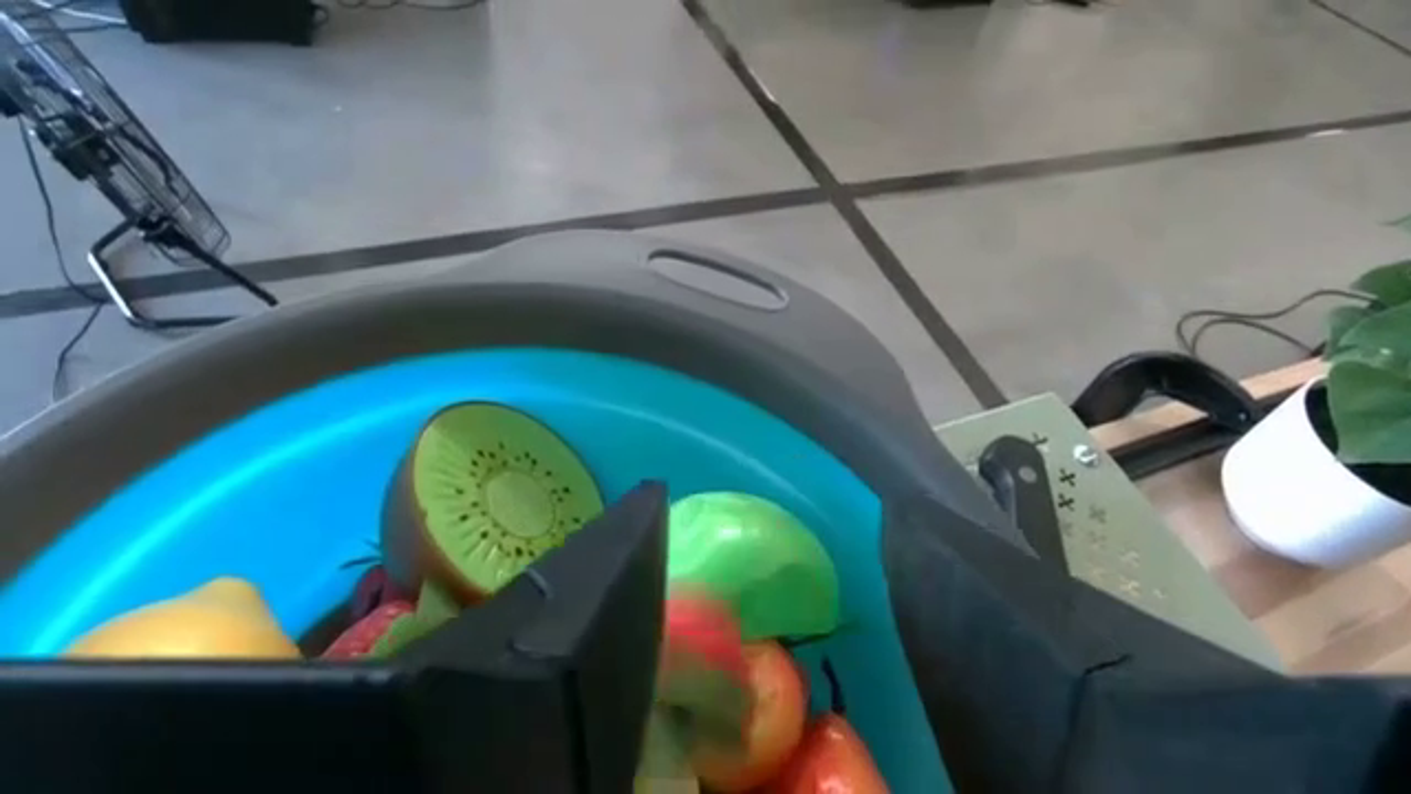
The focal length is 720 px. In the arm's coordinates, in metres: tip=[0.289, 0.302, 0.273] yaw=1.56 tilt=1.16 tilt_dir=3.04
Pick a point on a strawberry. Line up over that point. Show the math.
Strawberry: pixel (356, 640)
Where the gripper would land: (737, 614)
Offset right in the picture ≈ -0.067 m
Offset up in the picture ≈ -0.004 m
Picture right, in the arm's axes = (cos(yaw), sin(yaw)) = (cos(1.56), sin(1.56)) = (0.011, 1.000)
Picture up, in the arm's axes = (-sin(yaw), cos(yaw)) = (-1.000, 0.011)
Move = offset right × picture right + offset up × picture up = -0.067 × (0.011, 1.000) + (-0.004) × (-1.000, 0.011) = (0.003, -0.067) m
Target = tip + move = (0.289, 0.302) + (0.003, -0.067) = (0.292, 0.235) m
Distance to move = √(0.003² + (-0.067)²) = 0.067 m
Lined up before the move (within 0.02 m)? 0.067 ≥ 0.02, so no
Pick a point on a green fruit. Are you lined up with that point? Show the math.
Green fruit: pixel (746, 552)
Where the gripper would land: (737, 614)
Offset right in the picture ≈ 0.001 m
Offset up in the picture ≈ 0.012 m
Picture right, in the arm's axes = (cos(yaw), sin(yaw)) = (cos(1.56), sin(1.56)) = (0.011, 1.000)
Picture up, in the arm's axes = (-sin(yaw), cos(yaw)) = (-1.000, 0.011)
Move = offset right × picture right + offset up × picture up = 0.001 × (0.011, 1.000) + 0.012 × (-1.000, 0.011) = (-0.012, 0.001) m
Target = tip + move = (0.289, 0.302) + (-0.012, 0.001) = (0.277, 0.303) m
Distance to move = √((-0.012)² + 0.001²) = 0.012 m
Lined up (within 0.02 m)? 0.012 < 0.02, so yes
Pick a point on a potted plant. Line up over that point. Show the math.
Potted plant: pixel (1315, 475)
Where the gripper would land: (737, 614)
Offset right in the picture ≈ 0.359 m
Offset up in the picture ≈ 0.187 m
Picture right, in the arm's axes = (cos(yaw), sin(yaw)) = (cos(1.56), sin(1.56)) = (0.011, 1.000)
Picture up, in the arm's axes = (-sin(yaw), cos(yaw)) = (-1.000, 0.011)
Move = offset right × picture right + offset up × picture up = 0.359 × (0.011, 1.000) + 0.187 × (-1.000, 0.011) = (-0.183, 0.361) m
Target = tip + move = (0.289, 0.302) + (-0.183, 0.361) = (0.106, 0.663) m
Distance to move = √((-0.183)² + 0.361²) = 0.405 m
Lined up before the move (within 0.02 m)? 0.405 ≥ 0.02, so no
